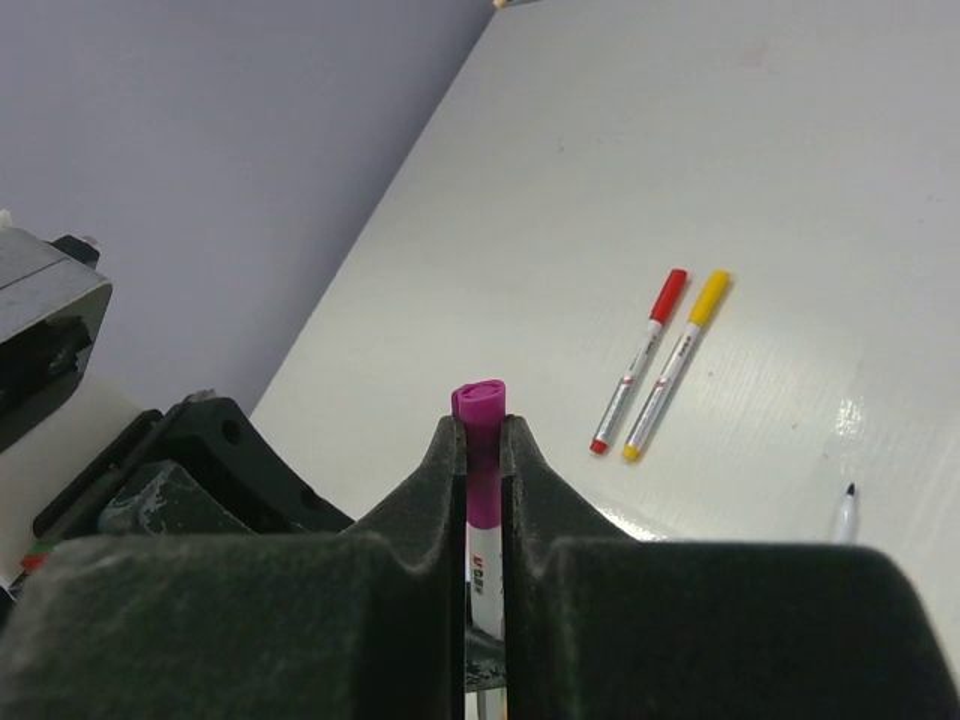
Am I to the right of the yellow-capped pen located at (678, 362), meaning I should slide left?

No.

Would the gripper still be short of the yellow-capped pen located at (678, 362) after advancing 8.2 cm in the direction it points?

Yes.

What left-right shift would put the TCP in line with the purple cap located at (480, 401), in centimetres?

0.1 cm left.

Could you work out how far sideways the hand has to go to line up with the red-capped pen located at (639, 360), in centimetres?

10.3 cm right.

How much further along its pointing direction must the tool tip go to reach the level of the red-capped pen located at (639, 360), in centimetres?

Roughly 17.4 cm.

